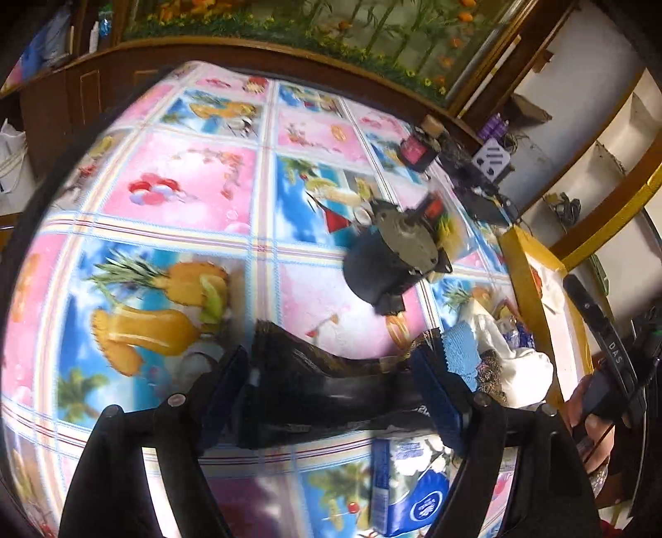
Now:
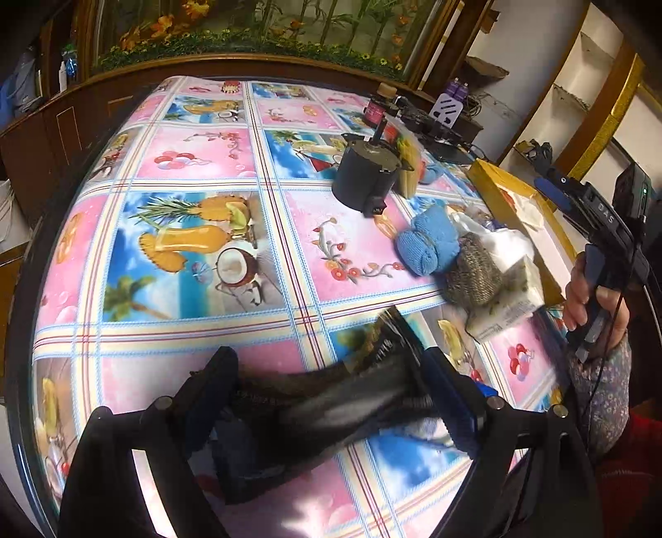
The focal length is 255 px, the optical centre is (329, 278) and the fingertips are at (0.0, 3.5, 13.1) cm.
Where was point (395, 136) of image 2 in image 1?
[438, 213]
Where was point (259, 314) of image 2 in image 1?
[221, 448]
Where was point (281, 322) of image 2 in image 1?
[244, 459]
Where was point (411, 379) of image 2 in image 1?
out of view
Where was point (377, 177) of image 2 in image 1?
[403, 275]
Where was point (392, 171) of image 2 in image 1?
[424, 272]
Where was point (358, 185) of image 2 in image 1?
[376, 277]
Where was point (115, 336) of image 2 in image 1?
[71, 438]
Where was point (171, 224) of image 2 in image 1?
[129, 300]
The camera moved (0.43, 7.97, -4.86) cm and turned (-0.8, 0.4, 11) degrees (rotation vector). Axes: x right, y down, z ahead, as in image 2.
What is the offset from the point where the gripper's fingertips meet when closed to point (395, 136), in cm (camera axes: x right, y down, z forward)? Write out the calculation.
Same point in image 1: (438, 213)
Lens distortion: too large to triangulate
Depth ≈ 23.0 cm
Right of the camera ≈ 6.9 cm
Down from the camera ≈ -14.8 cm
Offset = (right, down, depth) - fingertips = (6.9, -14.8, 23.0) - (0.0, 3.5, 13.1) = (6.9, -18.3, 9.9) cm
Between the fingers? no
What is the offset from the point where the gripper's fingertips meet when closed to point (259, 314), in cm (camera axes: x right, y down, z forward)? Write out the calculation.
Same point in image 1: (221, 448)
Lens distortion: too large to triangulate
Depth ≈ 15.9 cm
Right of the camera ≈ -4.6 cm
Down from the camera ≈ 2.4 cm
Offset = (right, down, depth) - fingertips = (-4.6, 2.4, 15.9) - (0.0, 3.5, 13.1) = (-4.6, -1.1, 2.8) cm
Between the fingers? no
